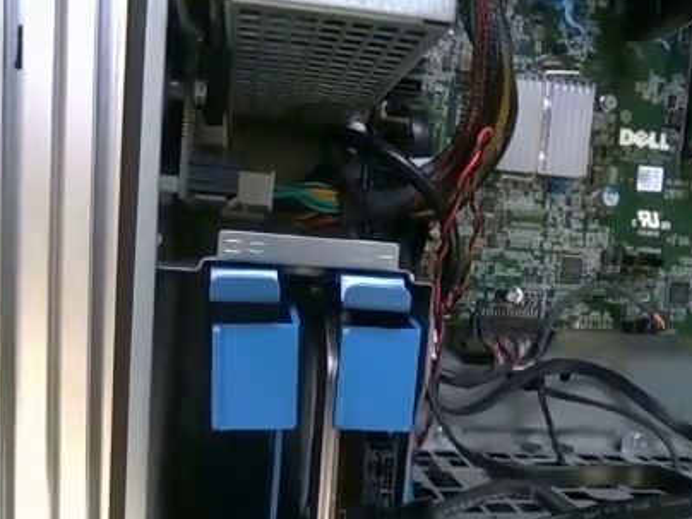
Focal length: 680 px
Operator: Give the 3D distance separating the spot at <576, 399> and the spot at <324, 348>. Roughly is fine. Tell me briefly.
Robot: It's about 21 cm.
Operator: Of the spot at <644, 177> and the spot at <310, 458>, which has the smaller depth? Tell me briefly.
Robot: Looks like the spot at <310, 458>.
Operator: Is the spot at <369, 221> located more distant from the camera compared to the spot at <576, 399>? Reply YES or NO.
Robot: NO.
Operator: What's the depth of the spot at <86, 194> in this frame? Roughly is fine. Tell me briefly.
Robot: Close to 30 cm.
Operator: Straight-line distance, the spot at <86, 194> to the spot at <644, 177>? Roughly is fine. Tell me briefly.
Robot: The distance is about 26 cm.
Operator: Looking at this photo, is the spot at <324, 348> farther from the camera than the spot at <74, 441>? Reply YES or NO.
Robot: NO.
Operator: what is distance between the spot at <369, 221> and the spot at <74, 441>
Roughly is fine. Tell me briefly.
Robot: Close to 17 cm.
